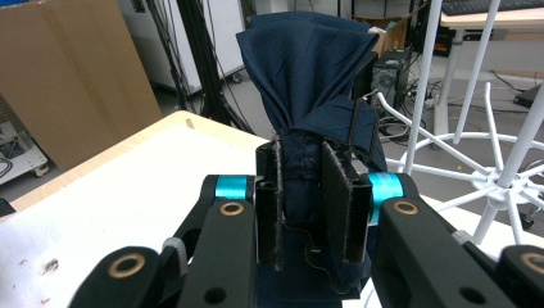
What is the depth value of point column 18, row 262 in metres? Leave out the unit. 0.40
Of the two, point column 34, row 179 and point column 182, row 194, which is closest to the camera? point column 182, row 194
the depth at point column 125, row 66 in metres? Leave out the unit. 1.82
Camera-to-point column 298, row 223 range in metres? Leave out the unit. 0.10
